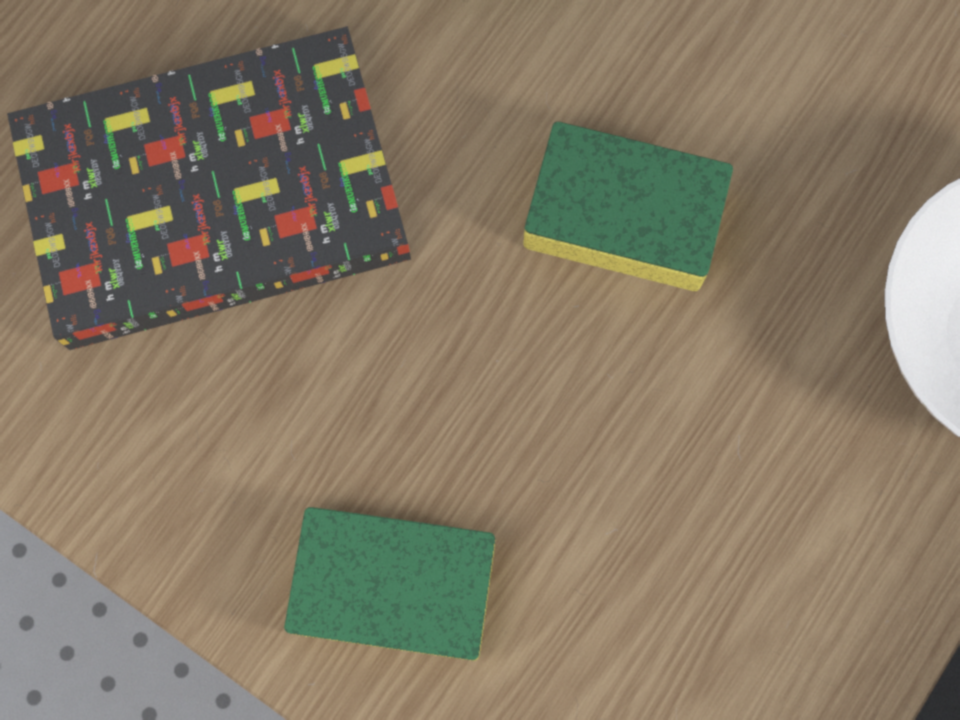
The book at (205, 188) has a depth from the camera of 78.8cm.
The spot at (103, 463) lies at roughly 78.1cm from the camera.
Between the sponge at (390, 583) and the book at (205, 188), the distance is 25.9cm.
From the spot at (216, 193) to the spot at (103, 463) it is 17.4cm.
